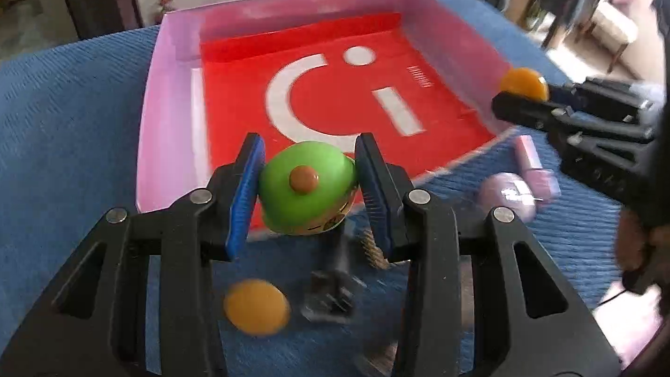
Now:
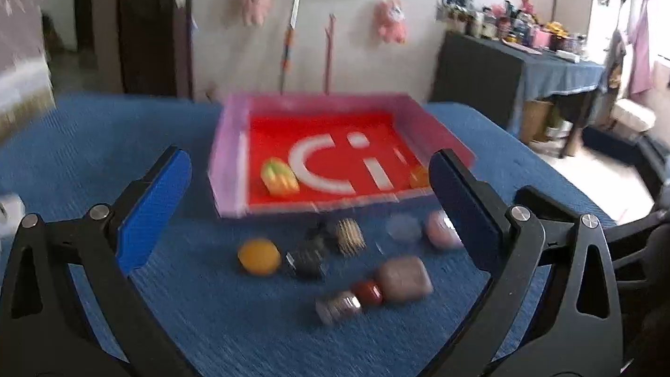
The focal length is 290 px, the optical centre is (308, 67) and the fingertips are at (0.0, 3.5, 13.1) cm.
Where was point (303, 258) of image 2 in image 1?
[324, 304]
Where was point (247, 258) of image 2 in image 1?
[240, 315]
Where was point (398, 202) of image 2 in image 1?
[445, 173]
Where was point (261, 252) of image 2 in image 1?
[258, 302]
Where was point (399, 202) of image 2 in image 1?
[448, 173]
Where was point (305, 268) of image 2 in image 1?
[331, 315]
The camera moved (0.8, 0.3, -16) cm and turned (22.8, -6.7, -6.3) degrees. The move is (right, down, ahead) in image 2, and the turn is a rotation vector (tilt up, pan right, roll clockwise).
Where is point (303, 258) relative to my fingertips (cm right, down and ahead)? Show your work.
In image 1: (324, 304)
Lens distortion: too large to triangulate
Depth by eye: about 22.4 cm
Right of the camera: about -0.4 cm
Down from the camera: about 17.5 cm
Offset = (right, down, depth) - fingertips = (-0.4, 17.5, 22.4) - (0.0, 3.5, 13.1) = (-0.4, 14.0, 9.3) cm
If I closed now, would that point be between the fingertips? no
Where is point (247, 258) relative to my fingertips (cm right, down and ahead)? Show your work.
In image 1: (240, 315)
Lens distortion: too large to triangulate
Depth by eye: about 22.0 cm
Right of the camera: about -5.5 cm
Down from the camera: about 17.6 cm
Offset = (right, down, depth) - fingertips = (-5.5, 17.6, 22.0) - (0.0, 3.5, 13.1) = (-5.5, 14.1, 8.9) cm
If I closed now, would that point be between the fingertips? no
